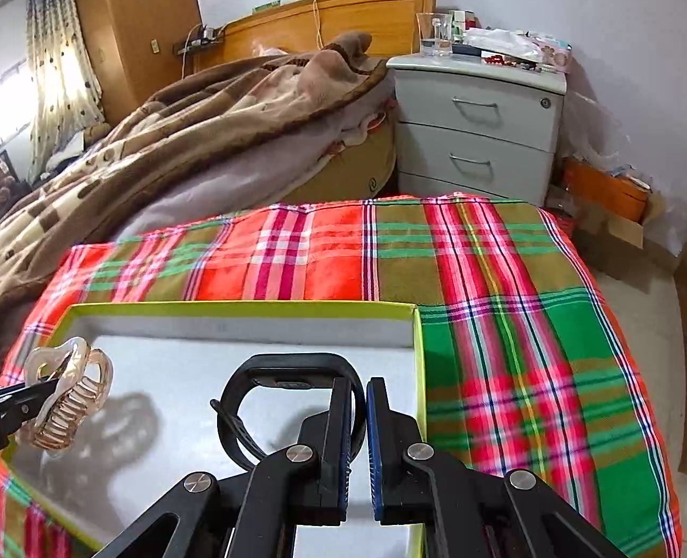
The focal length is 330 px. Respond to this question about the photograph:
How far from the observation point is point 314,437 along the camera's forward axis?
81mm

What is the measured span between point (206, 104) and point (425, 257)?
938mm

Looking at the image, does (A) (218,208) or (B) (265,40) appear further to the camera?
(B) (265,40)

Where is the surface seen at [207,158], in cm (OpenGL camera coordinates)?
(-22.2, 20.0, -48.1)

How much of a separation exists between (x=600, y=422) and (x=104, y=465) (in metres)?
0.29

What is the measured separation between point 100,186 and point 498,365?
0.60m

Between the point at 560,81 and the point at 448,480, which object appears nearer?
the point at 448,480

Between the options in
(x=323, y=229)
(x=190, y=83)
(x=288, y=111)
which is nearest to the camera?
(x=323, y=229)

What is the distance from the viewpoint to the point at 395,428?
8.3 cm

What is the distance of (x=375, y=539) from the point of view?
0.11 meters

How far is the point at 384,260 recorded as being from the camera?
0.23 metres

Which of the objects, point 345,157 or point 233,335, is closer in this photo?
point 233,335

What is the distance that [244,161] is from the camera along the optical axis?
0.51 meters

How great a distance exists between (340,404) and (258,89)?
101.2 centimetres

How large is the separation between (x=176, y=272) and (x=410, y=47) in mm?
1051

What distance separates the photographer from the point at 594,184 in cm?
69.3

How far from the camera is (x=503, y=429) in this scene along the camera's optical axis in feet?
0.45

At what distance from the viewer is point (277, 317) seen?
0.588 feet

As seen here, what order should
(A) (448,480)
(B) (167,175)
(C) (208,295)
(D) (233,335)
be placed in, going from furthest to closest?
(B) (167,175) → (C) (208,295) → (D) (233,335) → (A) (448,480)

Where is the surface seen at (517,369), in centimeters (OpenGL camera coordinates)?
(9.5, -4.9, -15.7)

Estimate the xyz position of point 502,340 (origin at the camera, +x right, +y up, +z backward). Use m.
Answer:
(0.091, -0.034, -0.171)

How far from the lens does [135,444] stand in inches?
5.88
